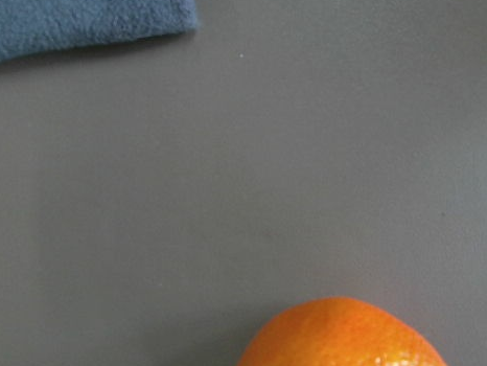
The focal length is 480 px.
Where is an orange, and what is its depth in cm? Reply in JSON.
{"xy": [328, 349], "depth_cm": 13.5}
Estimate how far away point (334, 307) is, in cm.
15.3
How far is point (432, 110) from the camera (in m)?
0.19
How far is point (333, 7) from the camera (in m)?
0.19
